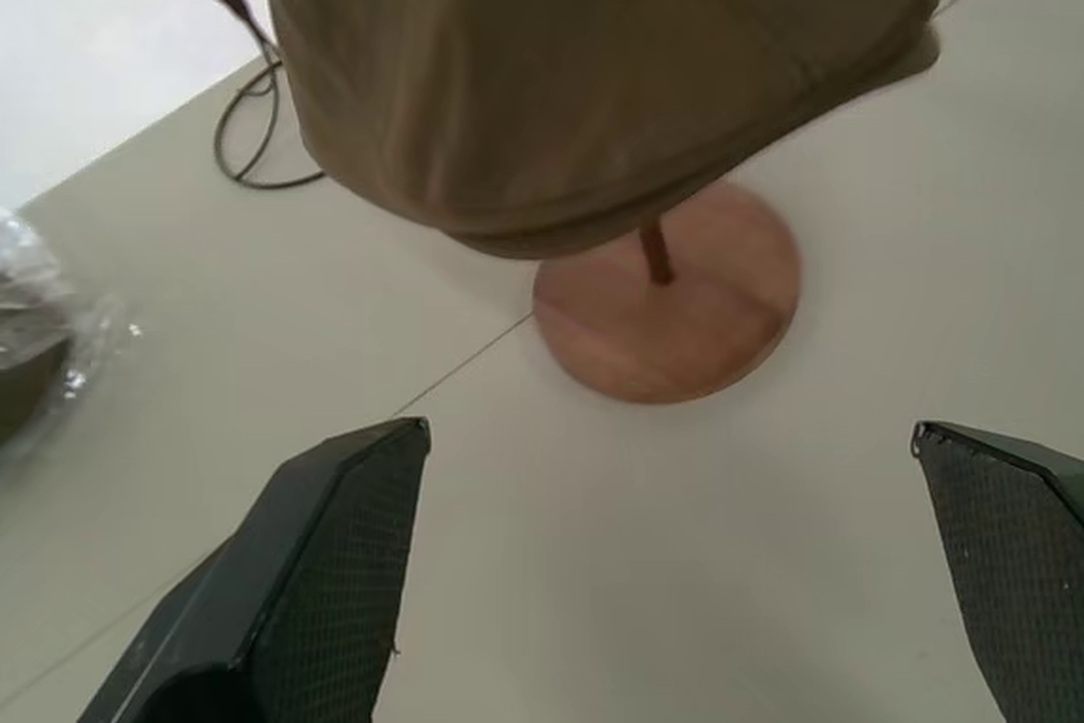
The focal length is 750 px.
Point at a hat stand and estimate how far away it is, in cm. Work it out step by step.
Position in the image: (663, 317)
Endpoints: (557, 360), (797, 251)
Span in pixels = √((797 − 557)² + (360 − 251)²) = 264 px
Actual span ≈ 13.4 cm
Distance from the camera = focal length × actual span / span in pixels = 750 × 13.4 / 264 = 38.1 cm
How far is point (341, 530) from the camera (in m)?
0.07
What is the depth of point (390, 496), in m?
0.09
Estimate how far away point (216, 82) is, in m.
0.65
